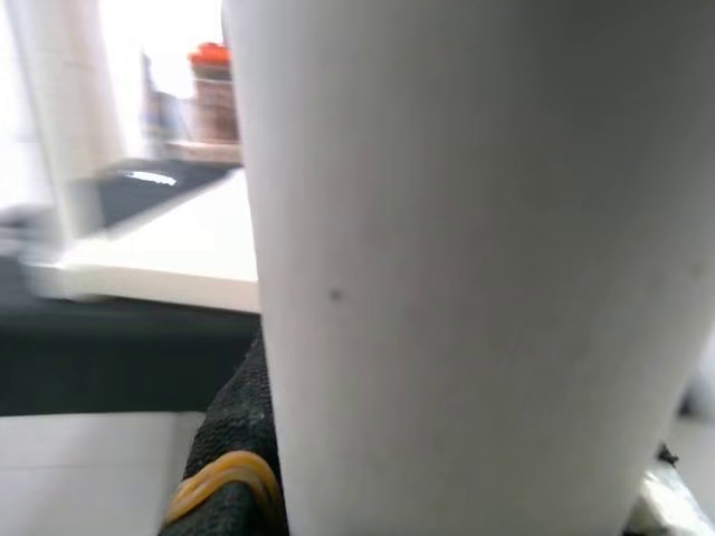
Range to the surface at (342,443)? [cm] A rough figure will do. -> 6
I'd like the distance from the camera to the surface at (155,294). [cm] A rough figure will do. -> 43
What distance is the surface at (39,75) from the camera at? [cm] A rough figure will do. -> 36
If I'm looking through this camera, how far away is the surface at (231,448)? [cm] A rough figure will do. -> 7
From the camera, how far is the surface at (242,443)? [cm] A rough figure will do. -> 7
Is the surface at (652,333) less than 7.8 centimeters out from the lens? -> Yes.
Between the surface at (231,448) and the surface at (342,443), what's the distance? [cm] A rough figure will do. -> 2
